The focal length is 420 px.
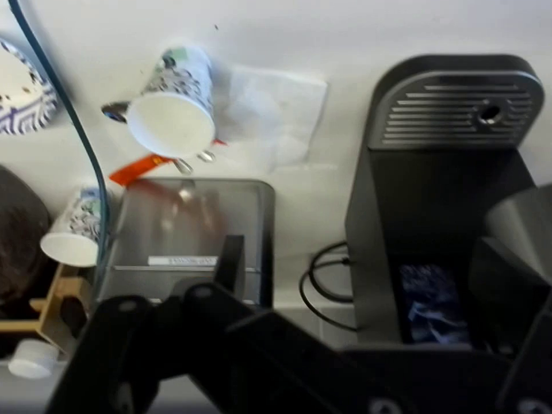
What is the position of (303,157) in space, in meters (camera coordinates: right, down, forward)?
(0.040, -0.073, 0.615)

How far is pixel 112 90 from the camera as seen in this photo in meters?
0.537

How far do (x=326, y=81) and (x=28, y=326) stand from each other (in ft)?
1.851

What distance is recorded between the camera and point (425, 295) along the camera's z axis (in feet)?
1.411

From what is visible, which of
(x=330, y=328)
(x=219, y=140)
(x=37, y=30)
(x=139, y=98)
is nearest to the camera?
(x=139, y=98)

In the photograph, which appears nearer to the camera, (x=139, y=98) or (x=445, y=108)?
(x=139, y=98)

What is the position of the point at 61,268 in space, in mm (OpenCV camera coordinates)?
(-356, 102, 701)

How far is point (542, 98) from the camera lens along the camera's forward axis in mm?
496

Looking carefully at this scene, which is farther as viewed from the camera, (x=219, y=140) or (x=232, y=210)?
(x=232, y=210)

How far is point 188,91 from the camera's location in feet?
1.374

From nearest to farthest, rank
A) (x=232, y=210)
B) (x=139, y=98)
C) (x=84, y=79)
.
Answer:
(x=139, y=98)
(x=84, y=79)
(x=232, y=210)

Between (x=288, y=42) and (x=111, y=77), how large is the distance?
22.2cm

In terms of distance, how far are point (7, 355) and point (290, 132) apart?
1.937ft

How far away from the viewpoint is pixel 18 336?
66.3 centimetres

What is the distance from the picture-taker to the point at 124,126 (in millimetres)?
583

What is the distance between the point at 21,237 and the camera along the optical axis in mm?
658

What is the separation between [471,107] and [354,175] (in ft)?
0.643

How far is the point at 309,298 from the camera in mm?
961

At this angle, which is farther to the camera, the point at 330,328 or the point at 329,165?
the point at 330,328

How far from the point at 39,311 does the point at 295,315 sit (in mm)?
533

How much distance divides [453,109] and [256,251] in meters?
0.313

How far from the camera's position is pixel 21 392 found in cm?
77.5

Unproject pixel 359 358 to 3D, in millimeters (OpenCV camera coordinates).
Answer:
(18, 33, 92)
